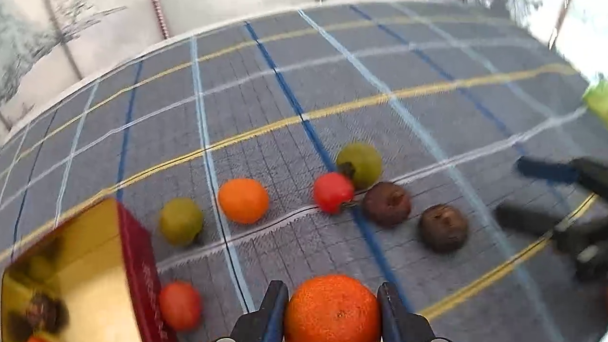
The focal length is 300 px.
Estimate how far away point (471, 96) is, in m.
0.319
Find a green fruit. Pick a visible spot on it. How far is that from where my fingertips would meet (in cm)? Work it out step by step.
Where the fingertips would meet: pixel (330, 288), depth ≈ 13.1 cm
Green fruit: pixel (357, 161), depth ≈ 22.0 cm
Ahead = object depth − fingertip depth = 22.0 − 13.1 = 8.9 cm
Right of the fingertips ≈ 2.0 cm
Down from the fingertips ≈ -7.2 cm
Distance = √(ahead² + right² + down²) = √(8.9² + 2.0² + (-7.2)²) = 11.6 cm
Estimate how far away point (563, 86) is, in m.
0.368
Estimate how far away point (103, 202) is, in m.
0.179
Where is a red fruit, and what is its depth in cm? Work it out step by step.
Location: (333, 189)
Edges: (317, 204), (347, 178)
Span in pixels = √((347 − 317)² + (204 − 178)²) = 40 px
Actual span ≈ 3.0 cm
Distance = focal length × actual span ÷ span in pixels = 300 × 3.0 ÷ 40 = 22.5 cm
